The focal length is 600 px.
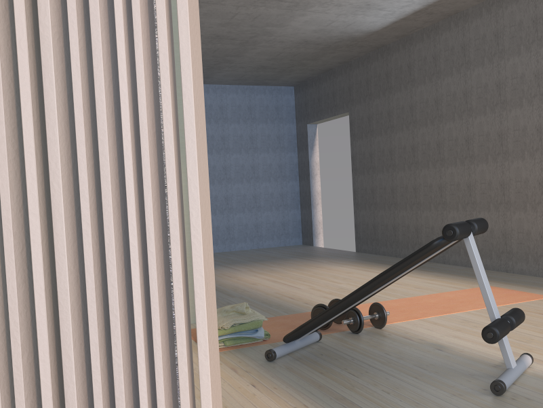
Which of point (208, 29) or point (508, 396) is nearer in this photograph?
point (508, 396)

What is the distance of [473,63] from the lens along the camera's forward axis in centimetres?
628

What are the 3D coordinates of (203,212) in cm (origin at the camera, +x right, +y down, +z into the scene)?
(-10, 1, 86)

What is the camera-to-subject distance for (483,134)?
6196mm

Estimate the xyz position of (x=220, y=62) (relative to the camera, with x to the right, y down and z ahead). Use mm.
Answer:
(-696, -1947, 8350)

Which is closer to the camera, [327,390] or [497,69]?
[327,390]

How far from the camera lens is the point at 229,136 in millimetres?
10086

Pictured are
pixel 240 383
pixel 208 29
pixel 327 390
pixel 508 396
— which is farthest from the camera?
pixel 208 29

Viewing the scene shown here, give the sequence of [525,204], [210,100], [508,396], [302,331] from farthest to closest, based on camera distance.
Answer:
[210,100], [525,204], [302,331], [508,396]

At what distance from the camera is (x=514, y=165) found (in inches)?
229

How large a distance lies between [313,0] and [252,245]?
17.0 feet

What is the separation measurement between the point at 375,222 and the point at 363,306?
145 inches

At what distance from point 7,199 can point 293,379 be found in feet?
7.92

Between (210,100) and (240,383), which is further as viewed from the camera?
(210,100)

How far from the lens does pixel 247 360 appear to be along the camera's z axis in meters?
3.38

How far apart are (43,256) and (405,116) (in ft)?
23.2

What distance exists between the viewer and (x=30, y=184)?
0.77 metres

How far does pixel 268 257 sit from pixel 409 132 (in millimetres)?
2750

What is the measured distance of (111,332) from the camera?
81 cm

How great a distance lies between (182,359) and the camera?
84cm

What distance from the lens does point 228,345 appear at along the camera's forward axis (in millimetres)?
3662

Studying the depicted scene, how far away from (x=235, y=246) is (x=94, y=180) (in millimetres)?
9341

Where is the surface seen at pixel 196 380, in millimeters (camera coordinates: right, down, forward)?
(-378, 896, 3058)
